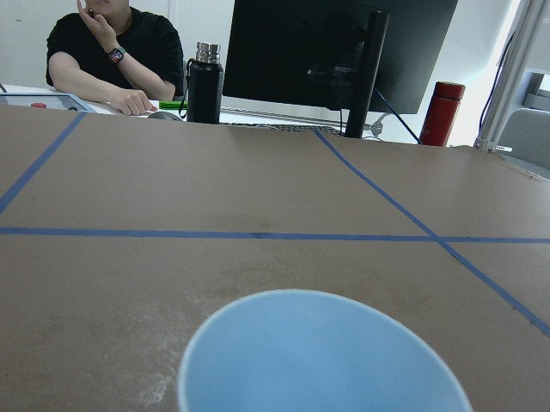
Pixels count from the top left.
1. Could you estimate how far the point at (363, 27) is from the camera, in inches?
roughly 32.6 in
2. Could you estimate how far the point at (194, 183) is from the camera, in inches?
roughly 17.5 in
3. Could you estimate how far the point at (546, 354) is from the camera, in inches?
roughly 10.6 in
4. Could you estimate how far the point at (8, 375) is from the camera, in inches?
roughly 7.6 in
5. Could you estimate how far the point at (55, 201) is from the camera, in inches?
roughly 14.2 in
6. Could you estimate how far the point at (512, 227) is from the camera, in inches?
roughly 18.8 in
